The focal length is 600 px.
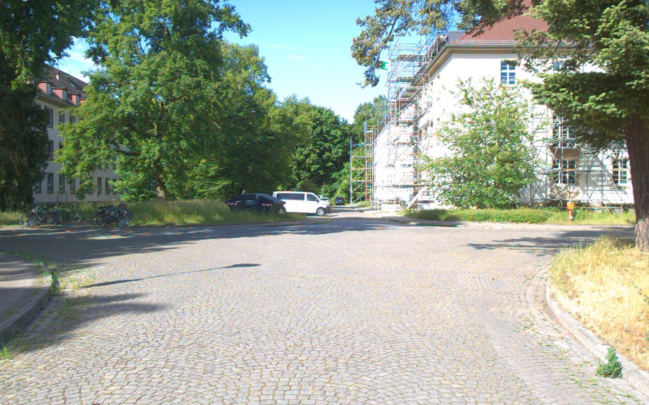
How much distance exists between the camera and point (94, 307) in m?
8.67

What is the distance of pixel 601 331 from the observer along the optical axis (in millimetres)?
6584

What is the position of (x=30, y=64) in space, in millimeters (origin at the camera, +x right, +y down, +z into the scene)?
(-12365, -5527, 25315)

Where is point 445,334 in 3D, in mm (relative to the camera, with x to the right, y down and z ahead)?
(1343, 1401, 6641)

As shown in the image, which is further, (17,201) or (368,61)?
(17,201)

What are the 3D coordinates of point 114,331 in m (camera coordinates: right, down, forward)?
(-2.43, 1.42, 6.92)

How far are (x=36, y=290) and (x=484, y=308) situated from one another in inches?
272

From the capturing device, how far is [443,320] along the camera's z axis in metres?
7.34

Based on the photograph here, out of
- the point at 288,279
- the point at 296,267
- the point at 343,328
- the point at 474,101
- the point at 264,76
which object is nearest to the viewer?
the point at 343,328

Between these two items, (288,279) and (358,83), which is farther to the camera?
(358,83)

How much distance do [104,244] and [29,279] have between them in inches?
327

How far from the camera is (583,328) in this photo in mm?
6903

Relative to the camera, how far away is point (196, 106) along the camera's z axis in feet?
167

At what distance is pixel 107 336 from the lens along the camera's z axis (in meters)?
6.72

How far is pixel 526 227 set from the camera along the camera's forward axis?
87.3 ft

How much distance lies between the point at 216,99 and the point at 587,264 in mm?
44173

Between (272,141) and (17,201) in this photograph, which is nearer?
(17,201)

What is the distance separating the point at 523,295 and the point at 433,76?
145 feet

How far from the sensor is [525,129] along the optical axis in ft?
121

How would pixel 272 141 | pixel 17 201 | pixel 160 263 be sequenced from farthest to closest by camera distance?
pixel 272 141, pixel 17 201, pixel 160 263

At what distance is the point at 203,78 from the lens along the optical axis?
168 ft

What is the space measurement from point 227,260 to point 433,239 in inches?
341

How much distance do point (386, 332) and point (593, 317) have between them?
8.40ft
